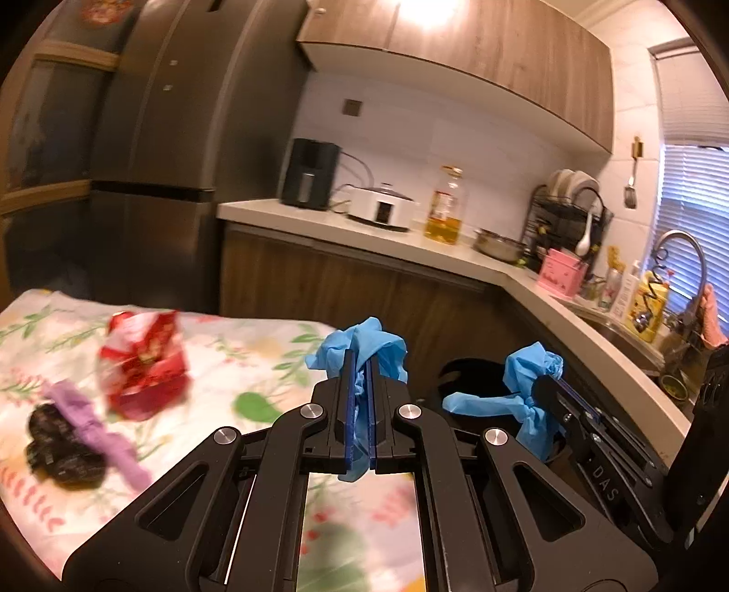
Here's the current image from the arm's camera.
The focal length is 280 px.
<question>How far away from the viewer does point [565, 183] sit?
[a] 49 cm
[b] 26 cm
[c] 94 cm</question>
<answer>[c] 94 cm</answer>
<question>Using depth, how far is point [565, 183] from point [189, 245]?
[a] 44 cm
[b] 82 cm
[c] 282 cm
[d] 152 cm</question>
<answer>[d] 152 cm</answer>
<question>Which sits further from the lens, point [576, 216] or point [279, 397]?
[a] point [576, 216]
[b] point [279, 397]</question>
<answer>[a] point [576, 216]</answer>
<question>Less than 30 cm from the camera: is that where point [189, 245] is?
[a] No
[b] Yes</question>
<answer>[a] No</answer>
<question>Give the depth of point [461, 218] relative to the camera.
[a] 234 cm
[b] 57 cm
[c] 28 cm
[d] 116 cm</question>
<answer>[d] 116 cm</answer>
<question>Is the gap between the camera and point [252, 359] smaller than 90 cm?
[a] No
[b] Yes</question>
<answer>[b] Yes</answer>
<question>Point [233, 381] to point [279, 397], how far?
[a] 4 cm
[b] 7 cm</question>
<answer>[b] 7 cm</answer>
